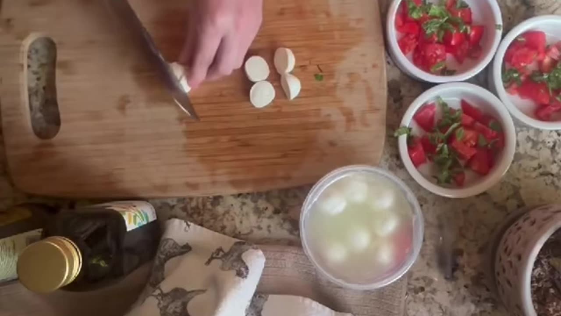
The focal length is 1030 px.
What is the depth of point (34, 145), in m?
0.902
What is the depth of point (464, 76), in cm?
91.0
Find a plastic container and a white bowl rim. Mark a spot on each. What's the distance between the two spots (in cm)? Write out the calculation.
Plastic container: at (414, 219), depth ~ 88.5 cm
White bowl rim: at (498, 166), depth ~ 90.6 cm
Gap in the image plane ~ 8.8 cm
Depth gap = 90.6 - 88.5 = 2.1 cm
Distance = sqrt(gap in the image plane**2 + depth gap**2) = sqrt(8.8**2 + 2.1**2) = 9.0 cm
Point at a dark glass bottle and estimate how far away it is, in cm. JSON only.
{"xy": [90, 247], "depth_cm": 79.4}
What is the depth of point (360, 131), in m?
0.906
